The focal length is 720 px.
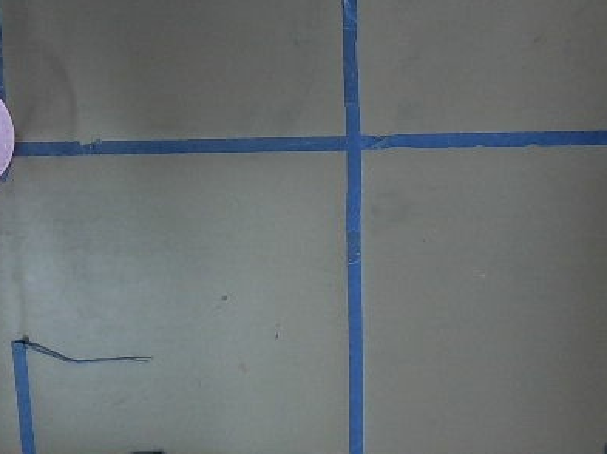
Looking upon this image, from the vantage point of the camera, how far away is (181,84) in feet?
1.628

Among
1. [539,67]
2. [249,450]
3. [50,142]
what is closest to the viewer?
[539,67]

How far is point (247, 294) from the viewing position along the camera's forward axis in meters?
0.521

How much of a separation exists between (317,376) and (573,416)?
0.189 metres

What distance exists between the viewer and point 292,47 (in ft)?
1.598

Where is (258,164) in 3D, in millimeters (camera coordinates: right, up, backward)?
(-31, 44, -503)

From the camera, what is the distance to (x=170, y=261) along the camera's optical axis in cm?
52.0

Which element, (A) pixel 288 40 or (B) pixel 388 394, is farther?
(B) pixel 388 394

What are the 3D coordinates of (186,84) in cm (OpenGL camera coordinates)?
(-8.1, 9.9, -49.6)

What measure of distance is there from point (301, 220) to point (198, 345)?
0.395 feet

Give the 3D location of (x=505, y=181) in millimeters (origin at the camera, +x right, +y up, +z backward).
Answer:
(140, 32, -494)

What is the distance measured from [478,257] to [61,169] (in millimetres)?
301

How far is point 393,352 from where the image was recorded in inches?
20.54

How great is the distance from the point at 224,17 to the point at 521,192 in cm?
23.7

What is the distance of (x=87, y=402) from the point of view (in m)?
0.544

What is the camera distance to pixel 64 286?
0.529m

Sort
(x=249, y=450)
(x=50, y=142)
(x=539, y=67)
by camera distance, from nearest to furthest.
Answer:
(x=539, y=67), (x=50, y=142), (x=249, y=450)

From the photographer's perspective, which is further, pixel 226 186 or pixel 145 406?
pixel 145 406

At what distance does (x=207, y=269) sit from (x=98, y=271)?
80mm

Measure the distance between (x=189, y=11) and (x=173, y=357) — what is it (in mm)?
247

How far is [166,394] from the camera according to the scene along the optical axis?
53.9 centimetres

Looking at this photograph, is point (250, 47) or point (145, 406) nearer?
point (250, 47)

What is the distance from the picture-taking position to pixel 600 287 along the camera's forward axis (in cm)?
50.3
